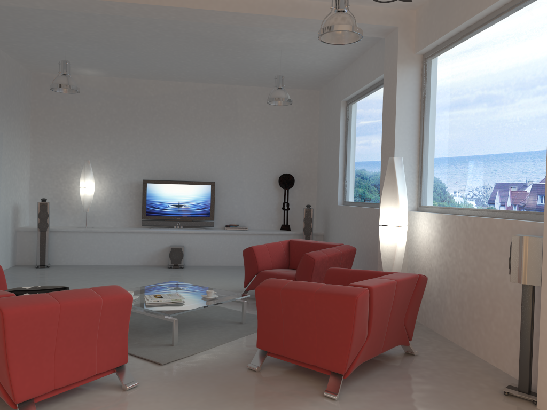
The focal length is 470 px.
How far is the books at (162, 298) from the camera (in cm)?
459.3
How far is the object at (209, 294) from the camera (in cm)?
476.7
